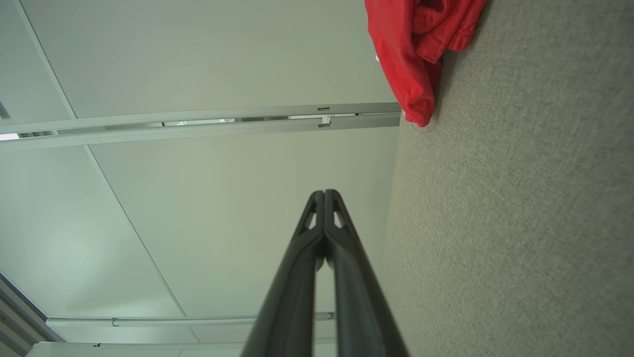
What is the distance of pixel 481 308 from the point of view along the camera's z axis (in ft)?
0.61

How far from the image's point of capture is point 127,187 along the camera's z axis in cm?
50.9

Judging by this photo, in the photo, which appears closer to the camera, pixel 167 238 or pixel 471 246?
pixel 471 246

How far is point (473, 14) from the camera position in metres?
0.17

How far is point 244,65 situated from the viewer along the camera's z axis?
1.332 ft

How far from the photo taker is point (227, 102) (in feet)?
1.42

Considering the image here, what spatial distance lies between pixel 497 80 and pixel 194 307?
912 millimetres

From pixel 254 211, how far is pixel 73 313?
0.76 metres

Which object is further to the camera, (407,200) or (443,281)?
(407,200)

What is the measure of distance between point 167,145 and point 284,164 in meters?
0.23

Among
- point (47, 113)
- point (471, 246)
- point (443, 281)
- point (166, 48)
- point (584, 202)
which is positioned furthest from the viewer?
point (47, 113)

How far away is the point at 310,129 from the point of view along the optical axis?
474 mm

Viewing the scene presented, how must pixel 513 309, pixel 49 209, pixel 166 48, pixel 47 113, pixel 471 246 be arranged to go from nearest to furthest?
1. pixel 513 309
2. pixel 471 246
3. pixel 166 48
4. pixel 47 113
5. pixel 49 209

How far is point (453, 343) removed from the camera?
0.23m

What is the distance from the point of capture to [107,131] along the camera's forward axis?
0.44 m

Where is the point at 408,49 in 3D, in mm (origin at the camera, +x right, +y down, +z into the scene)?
(71, -99, 189)

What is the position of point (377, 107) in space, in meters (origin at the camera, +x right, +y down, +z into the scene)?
(0.117, -0.133, 0.473)

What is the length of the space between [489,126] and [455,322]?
7.08 inches

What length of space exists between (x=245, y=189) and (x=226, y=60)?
24.9 centimetres

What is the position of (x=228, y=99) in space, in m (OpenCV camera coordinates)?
(-0.156, -0.135, 0.430)

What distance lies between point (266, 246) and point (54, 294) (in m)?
0.68

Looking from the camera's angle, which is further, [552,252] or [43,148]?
[43,148]

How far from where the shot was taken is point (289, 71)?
1.369 feet
